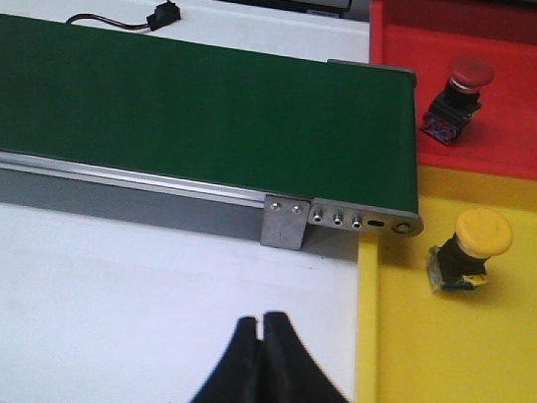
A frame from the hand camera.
Input: If the gripper slid straight sideways into the red button at (x=472, y=71), which side of the red button at (x=472, y=71), as the camera sees it, would not take the hit, right or left? Answer in JSON.
Output: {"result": "right"}
Input: If the photo were a map with north at the top, would the yellow button at (x=483, y=232) be north of the red button at (x=472, y=71)? Answer in JSON.
Output: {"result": "no"}
Input: With pixel columns counted from the left edge, is the centre column minus the red button at (x=472, y=71)'s column positive or negative? Answer in JSON.
Output: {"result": "negative"}
Input: If the image is read out row by row starting from the top, is the yellow button at (x=483, y=232) reached before the red button at (x=472, y=71)? Answer in JSON.
Output: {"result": "no"}
Input: The yellow tray at (x=468, y=373) would fall on which page of a book spread, left or right, if the image is printed mirrored? Answer in JSON.
Output: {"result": "left"}
Input: Which side of the yellow tray at (x=468, y=373) would you tap to send it away from the middle of the picture, left or right? Answer in JSON.
Output: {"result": "left"}
